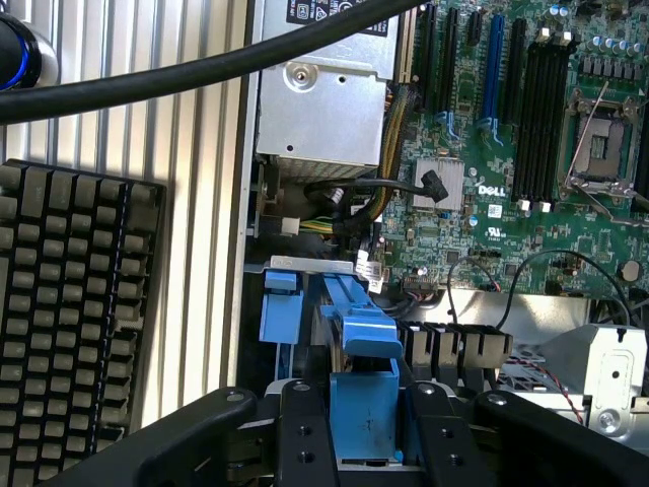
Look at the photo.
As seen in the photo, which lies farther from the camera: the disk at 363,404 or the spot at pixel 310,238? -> the spot at pixel 310,238
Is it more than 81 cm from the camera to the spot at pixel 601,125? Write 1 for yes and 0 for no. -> 0
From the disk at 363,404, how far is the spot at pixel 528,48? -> around 37.6 cm
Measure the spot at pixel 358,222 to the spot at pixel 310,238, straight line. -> around 3.7 cm
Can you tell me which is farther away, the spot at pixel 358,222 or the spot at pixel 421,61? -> the spot at pixel 421,61
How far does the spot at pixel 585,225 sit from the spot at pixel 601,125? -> around 9.6 cm
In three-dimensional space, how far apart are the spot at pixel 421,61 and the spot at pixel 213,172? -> around 20.7 cm
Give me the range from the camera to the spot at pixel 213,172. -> around 35.5 cm
